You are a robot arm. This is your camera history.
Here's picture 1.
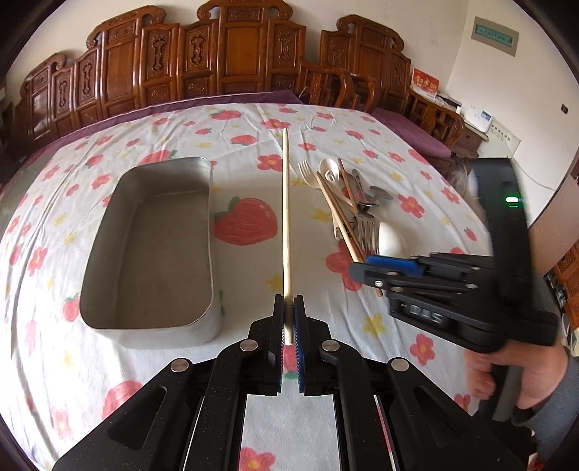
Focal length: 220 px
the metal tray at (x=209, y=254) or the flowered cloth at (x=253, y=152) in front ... the metal tray
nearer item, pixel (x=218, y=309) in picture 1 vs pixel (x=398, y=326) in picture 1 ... pixel (x=218, y=309) in picture 1
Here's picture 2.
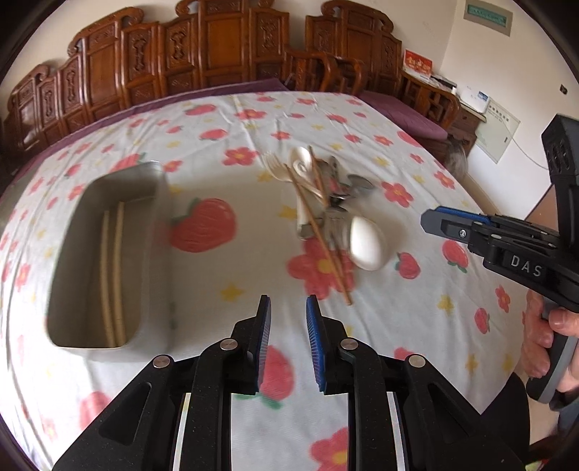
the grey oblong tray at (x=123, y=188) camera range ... 22 centimetres
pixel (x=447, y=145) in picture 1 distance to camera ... 98 centimetres
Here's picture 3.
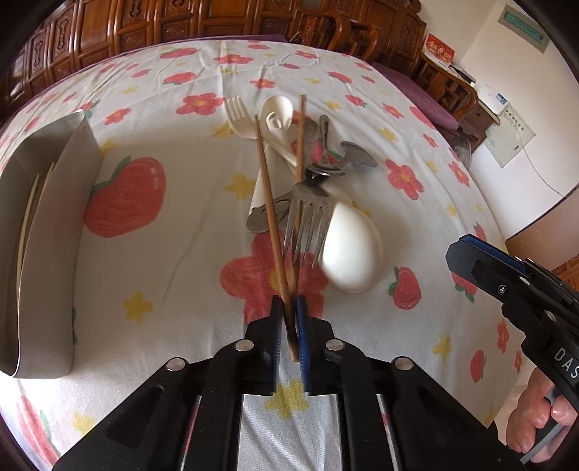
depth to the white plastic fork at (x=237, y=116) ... 18 centimetres
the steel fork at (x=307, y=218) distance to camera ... 14 centimetres
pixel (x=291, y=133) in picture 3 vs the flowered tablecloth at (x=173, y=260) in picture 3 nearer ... the flowered tablecloth at (x=173, y=260) in picture 3
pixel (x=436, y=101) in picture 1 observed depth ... 111 centimetres
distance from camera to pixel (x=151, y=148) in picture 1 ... 35 centimetres
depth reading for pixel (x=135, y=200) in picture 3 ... 14 centimetres
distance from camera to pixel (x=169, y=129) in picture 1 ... 41 centimetres
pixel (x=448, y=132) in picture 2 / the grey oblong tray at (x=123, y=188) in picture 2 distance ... 152 centimetres
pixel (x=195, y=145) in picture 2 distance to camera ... 33 centimetres
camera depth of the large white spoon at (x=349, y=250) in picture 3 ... 13 centimetres
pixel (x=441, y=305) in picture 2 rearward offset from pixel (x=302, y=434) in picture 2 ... 7 centimetres
